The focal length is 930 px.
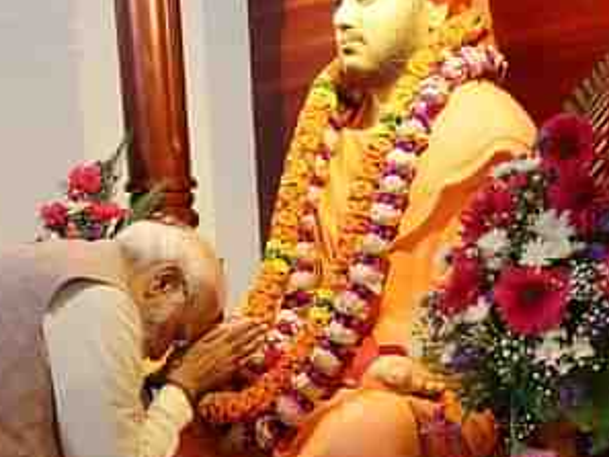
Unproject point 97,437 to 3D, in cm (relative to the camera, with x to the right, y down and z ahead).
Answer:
(-32, 33, 142)

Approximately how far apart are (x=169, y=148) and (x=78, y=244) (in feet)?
3.92

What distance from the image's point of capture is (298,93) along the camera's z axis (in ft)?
9.93

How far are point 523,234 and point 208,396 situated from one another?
941 millimetres

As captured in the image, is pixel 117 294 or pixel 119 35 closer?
pixel 117 294

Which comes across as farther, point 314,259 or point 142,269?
point 314,259

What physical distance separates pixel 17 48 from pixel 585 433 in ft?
10.7

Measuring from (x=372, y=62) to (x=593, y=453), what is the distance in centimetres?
108

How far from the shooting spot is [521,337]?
138 centimetres

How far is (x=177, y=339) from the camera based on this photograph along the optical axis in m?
1.69

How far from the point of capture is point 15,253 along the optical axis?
152 centimetres

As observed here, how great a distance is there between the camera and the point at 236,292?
14.5 feet

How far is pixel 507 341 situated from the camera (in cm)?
139

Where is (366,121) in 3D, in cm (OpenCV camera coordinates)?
(15, -26, 233)

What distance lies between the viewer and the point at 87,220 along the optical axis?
236cm

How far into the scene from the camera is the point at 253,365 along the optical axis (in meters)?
2.11

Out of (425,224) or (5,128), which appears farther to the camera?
(5,128)

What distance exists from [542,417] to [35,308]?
0.78 meters

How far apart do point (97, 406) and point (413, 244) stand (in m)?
0.86

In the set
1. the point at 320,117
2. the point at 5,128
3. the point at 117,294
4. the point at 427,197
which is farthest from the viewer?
the point at 5,128

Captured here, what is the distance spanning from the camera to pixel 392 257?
205cm

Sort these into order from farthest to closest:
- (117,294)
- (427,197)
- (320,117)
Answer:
1. (320,117)
2. (427,197)
3. (117,294)

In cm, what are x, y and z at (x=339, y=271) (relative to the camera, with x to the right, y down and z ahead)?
(8, 10, 210)
